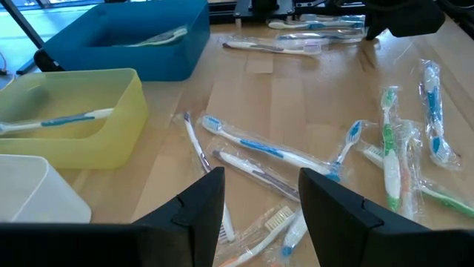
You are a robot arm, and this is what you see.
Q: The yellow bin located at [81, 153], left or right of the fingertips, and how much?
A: Close to 0.189 m left.
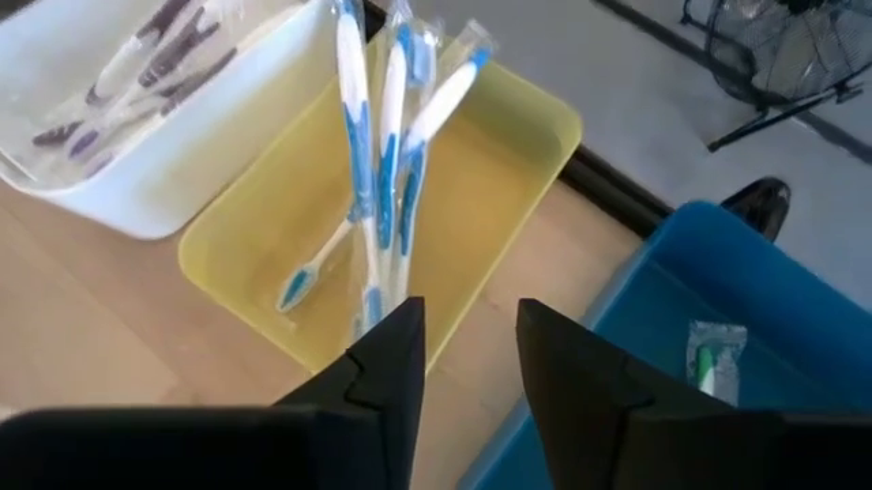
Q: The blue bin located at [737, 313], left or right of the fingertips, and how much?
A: Close to 0.169 m right.
